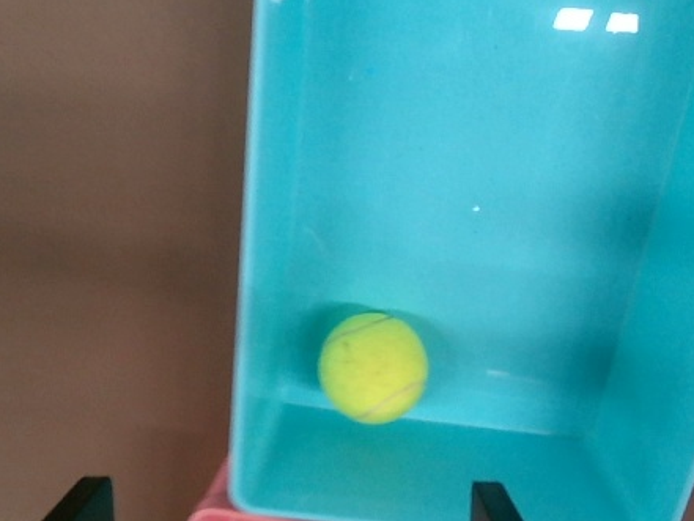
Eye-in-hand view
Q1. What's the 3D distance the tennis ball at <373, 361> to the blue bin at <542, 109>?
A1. ~6.7 inches

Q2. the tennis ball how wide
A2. ~2.4 inches

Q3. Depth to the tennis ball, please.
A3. ~13.3 inches

